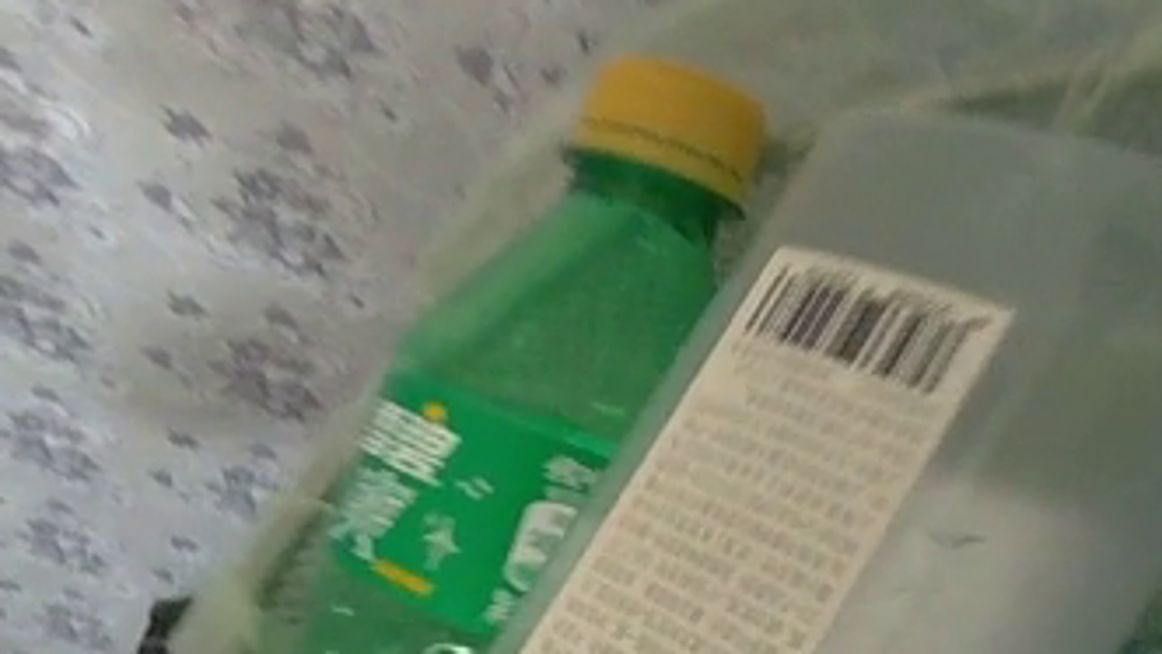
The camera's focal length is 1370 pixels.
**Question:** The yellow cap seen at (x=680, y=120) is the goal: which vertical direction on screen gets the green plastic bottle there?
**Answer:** up

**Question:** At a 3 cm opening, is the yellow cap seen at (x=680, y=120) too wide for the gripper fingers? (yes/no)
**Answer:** no

